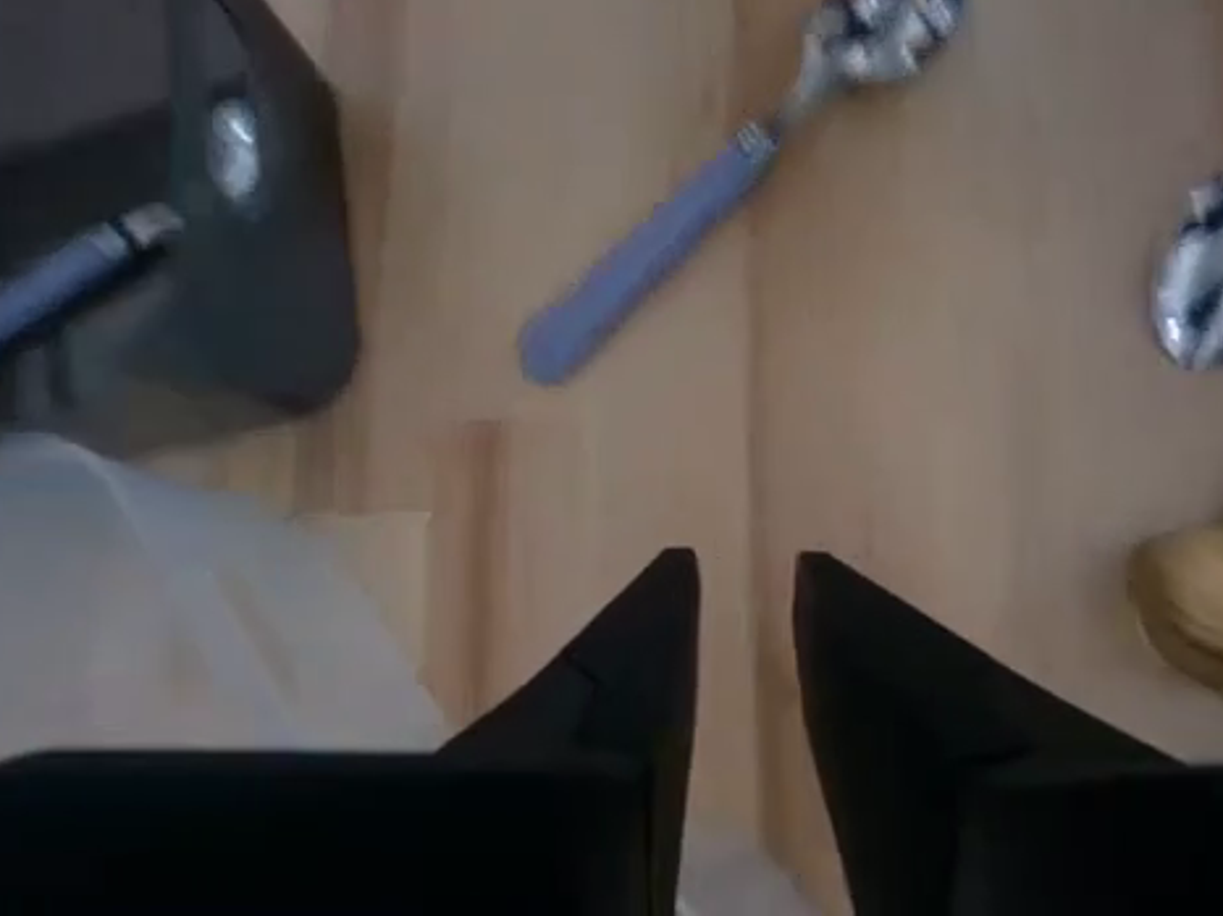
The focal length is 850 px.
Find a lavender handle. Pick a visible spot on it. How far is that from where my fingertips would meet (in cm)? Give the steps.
Where the fingertips would meet: at (759, 600), depth ≈ 11.0 cm
Lavender handle: at (565, 334), depth ≈ 24.0 cm
Ahead = object depth - fingertip depth = 24.0 - 11.0 = 13.0 cm
Right of the fingertips ≈ -4.2 cm
Down from the fingertips ≈ -5.2 cm
Total distance = sqrt(ahead^2 + right^2 + down^2) = sqrt(13.0^2 + (-4.2)^2 + (-5.2)^2) = 14.6 cm
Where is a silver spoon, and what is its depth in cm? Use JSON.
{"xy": [888, 19], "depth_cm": 23.5}
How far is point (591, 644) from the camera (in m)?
0.077
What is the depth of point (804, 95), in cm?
23.6
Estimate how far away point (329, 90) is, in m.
0.270
